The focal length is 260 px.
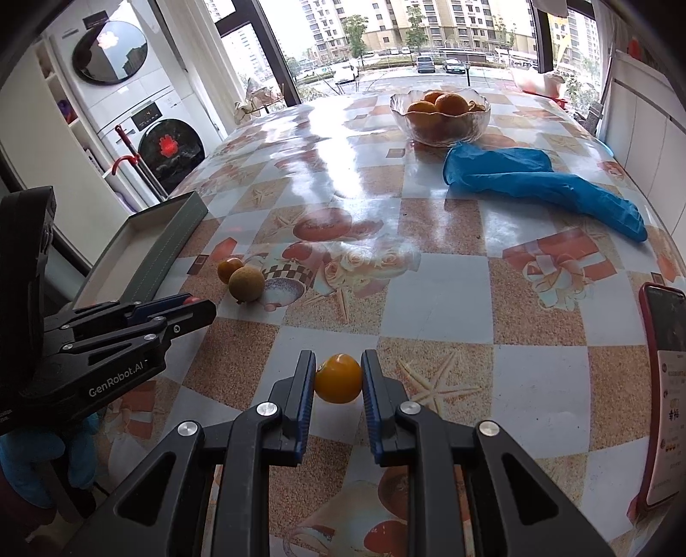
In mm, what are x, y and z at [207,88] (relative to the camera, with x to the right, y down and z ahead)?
(-835, -1338, 1171)

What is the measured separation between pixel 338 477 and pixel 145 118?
63.72 inches

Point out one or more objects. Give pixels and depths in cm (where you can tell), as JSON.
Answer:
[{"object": "small orange-yellow fruit", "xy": [338, 378], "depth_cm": 10.5}, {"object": "red case", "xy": [664, 385]}]

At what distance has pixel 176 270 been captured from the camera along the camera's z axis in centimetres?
25.1

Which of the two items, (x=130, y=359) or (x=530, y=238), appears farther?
(x=530, y=238)

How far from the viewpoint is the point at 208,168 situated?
0.44 meters

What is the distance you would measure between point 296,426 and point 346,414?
0.06 m

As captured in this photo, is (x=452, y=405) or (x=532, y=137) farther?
(x=532, y=137)

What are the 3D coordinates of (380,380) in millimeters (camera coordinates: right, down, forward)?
(17, 32, 93)

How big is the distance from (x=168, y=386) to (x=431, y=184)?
279mm

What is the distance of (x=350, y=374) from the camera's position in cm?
10.6

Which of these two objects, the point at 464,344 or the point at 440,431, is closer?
the point at 440,431

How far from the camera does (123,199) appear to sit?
3.157 feet

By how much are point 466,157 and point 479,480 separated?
232 millimetres

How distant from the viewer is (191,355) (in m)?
0.18

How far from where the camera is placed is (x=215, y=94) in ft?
4.00

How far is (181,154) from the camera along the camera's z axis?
118.2cm

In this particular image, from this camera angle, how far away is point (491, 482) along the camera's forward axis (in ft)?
0.14
